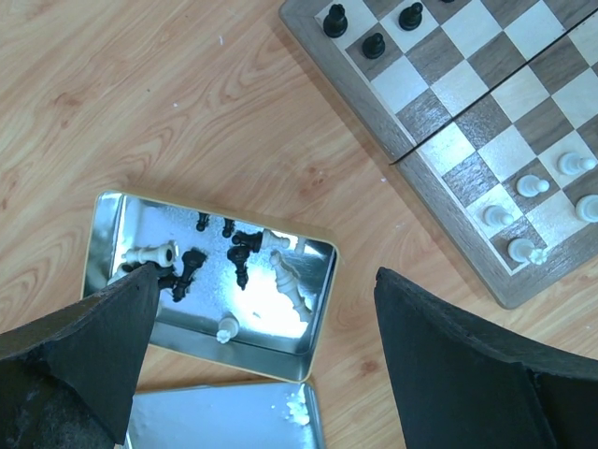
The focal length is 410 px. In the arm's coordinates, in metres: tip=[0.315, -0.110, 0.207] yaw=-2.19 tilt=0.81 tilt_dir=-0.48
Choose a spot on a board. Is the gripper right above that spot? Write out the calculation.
Board: pixel (588, 83)
Spot straight below the gripper: (298, 230)
Gap right in the image ≈ 0.201 m
Gap up in the image ≈ 0.109 m
Image right, in the arm's axes = (cos(yaw), sin(yaw)) = (cos(-2.19), sin(-2.19)) = (-0.580, -0.814)
Image up, in the arm's axes = (-sin(yaw), cos(yaw)) = (0.814, -0.580)
Move = gap right × image right + gap up × image up = 0.201 × (-0.580, -0.814) + 0.109 × (0.814, -0.580) = (-0.028, -0.227) m
New position = tip + move = (0.315, -0.110) + (-0.028, -0.227) = (0.287, -0.337) m
Length of the move = √((-0.028)² + (-0.227)²) = 0.229 m
Lined up (within 0.02 m)? 0.229 ≥ 0.02, so no
